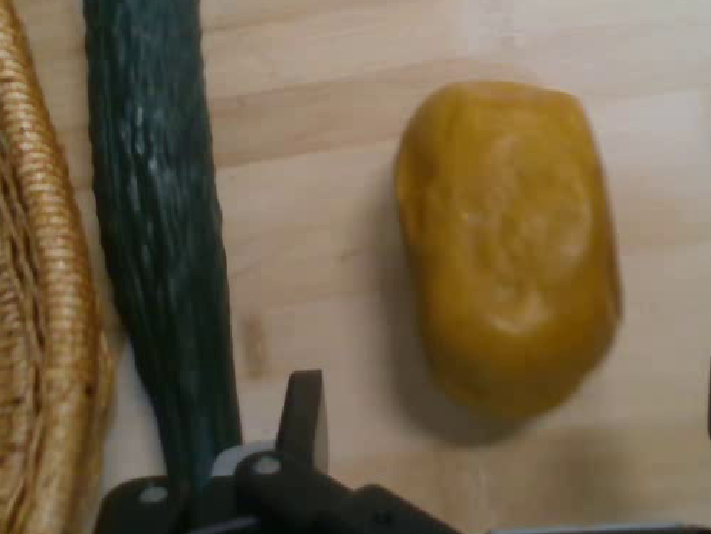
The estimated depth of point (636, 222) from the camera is 26.7cm.
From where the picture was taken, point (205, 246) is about 25.7cm away.
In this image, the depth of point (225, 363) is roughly 25.7cm.
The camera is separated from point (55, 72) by 29.0cm.
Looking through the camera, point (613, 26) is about 27.6cm away.
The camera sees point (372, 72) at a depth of 28.0cm.
